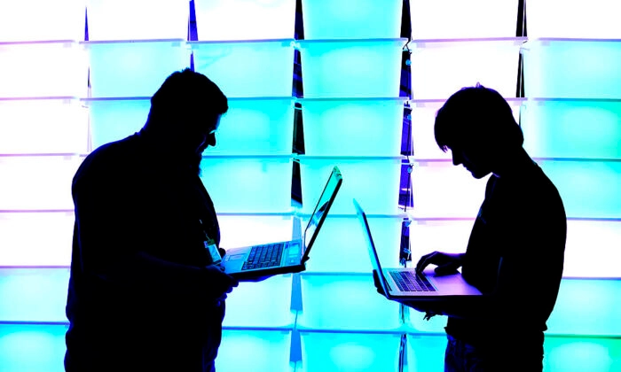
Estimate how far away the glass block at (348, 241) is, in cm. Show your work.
Endpoints: (309, 254), (399, 257)
Real size ≈ 29.8 cm
Apparent size = √((399 - 309)² + (257 - 254)²) = 90 px
Focal length ≈ 460 px
Distance from the camera = focal length × real size / apparent size = 460 × 29.8 / 90 = 152.3 cm
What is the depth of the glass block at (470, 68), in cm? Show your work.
Endpoints: (411, 70), (518, 68)
Real size ≈ 33.8 cm
Apparent size = √((518 - 411)² + (70 - 68)²) = 107 px
Distance from the camera = focal length × real size / apparent size = 460 × 33.8 / 107 = 145.3 cm
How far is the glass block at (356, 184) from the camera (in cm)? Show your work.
Endpoints: (301, 186), (399, 187)
Real size ≈ 32.2 cm
Apparent size = √((399 - 301)² + (187 - 186)²) = 98 px
Distance from the camera = focal length × real size / apparent size = 460 × 32.2 / 98 = 151.1 cm
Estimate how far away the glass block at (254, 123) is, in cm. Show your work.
Endpoints: (205, 151), (291, 150)
Real size ≈ 28.6 cm
Apparent size = √((291 - 205)² + (151 - 150)²) = 86 px
Distance from the camera = focal length × real size / apparent size = 460 × 28.6 / 86 = 153.0 cm
